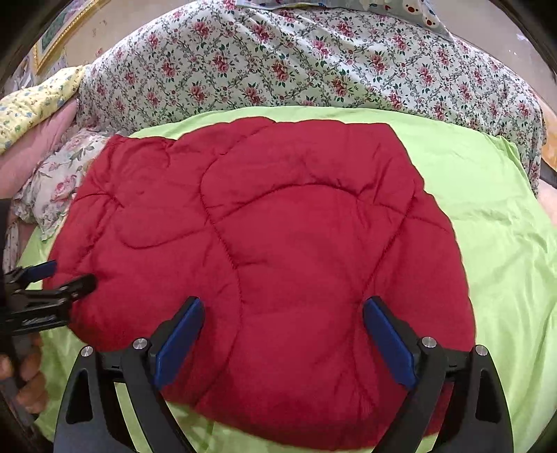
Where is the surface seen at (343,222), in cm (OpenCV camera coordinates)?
(3.9, -1.1, 13.5)

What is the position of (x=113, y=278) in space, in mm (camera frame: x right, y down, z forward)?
(-120, 28, 116)

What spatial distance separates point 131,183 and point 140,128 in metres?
0.486

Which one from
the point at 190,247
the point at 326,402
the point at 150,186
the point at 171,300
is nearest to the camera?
the point at 326,402

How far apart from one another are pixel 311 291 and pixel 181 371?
3.21 inches

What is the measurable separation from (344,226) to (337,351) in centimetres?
7.6

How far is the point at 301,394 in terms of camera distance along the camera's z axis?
0.261ft

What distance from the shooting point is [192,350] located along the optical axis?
92 mm

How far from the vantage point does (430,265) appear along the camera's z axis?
107mm

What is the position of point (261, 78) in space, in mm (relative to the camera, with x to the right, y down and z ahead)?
(-50, -387, 410)

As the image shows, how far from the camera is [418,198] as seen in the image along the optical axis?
14.5 cm

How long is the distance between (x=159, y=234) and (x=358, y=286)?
0.136 meters

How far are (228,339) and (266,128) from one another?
0.726 feet

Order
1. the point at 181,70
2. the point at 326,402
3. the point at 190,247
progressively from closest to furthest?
1. the point at 326,402
2. the point at 190,247
3. the point at 181,70

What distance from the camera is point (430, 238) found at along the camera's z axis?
118mm

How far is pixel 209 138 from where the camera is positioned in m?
0.222

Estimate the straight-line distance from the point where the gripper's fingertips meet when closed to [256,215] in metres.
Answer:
0.056

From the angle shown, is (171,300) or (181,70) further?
(181,70)

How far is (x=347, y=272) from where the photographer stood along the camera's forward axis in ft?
0.374

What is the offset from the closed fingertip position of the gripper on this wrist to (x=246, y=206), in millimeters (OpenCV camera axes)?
(-26, -59, 16)

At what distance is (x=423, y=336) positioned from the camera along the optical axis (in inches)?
3.34

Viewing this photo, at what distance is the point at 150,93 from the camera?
0.410m

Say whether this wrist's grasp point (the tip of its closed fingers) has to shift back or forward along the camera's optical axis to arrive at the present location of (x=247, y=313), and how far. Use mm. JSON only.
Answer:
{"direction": "back", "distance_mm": 27}

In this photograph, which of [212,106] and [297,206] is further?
[212,106]

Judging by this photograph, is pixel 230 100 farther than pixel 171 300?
Yes

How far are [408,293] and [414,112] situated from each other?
546 millimetres

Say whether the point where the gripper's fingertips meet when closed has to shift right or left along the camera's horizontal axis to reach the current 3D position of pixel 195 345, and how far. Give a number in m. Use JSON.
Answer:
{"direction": "left", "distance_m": 0.046}
